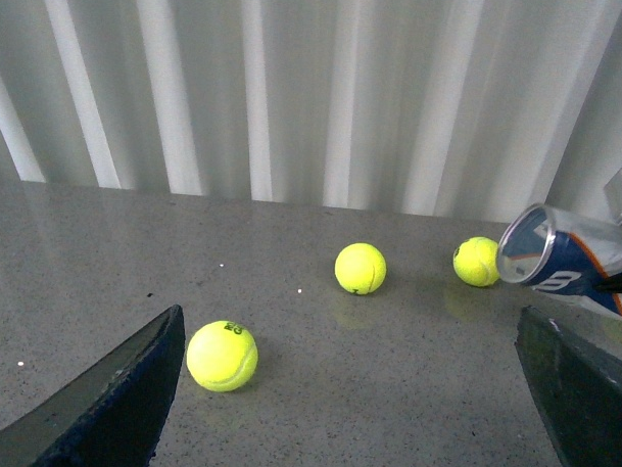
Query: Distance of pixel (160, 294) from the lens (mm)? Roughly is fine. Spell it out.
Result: Five hundred seventeen millimetres
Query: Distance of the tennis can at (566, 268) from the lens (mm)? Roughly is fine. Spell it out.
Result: Three hundred twenty-eight millimetres
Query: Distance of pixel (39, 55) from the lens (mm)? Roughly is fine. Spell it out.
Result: Six hundred seventy-six millimetres
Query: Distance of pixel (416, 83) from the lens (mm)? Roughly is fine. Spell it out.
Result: Six hundred forty-five millimetres
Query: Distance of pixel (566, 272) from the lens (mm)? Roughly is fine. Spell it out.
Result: Three hundred thirty millimetres
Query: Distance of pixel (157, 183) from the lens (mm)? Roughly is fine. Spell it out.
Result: Seven hundred eighty-nine millimetres
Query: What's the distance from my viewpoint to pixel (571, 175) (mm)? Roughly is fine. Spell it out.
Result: Seven hundred thirteen millimetres
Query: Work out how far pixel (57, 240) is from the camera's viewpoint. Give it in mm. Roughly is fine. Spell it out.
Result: Six hundred eleven millimetres
